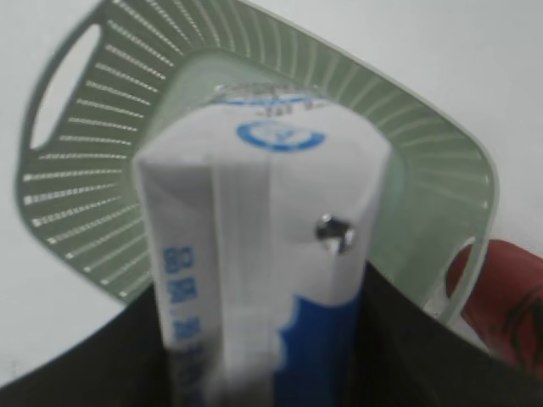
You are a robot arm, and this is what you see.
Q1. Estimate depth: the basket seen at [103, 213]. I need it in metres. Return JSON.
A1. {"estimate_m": 0.266}

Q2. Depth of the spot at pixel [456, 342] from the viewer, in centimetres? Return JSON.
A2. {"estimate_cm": 7.2}

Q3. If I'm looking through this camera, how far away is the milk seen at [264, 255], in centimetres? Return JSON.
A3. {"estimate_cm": 6.4}

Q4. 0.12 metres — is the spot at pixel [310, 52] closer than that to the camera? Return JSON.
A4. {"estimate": false}

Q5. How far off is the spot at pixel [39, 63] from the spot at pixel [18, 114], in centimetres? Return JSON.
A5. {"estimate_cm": 4.1}

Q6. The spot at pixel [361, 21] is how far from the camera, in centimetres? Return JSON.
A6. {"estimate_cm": 27.1}

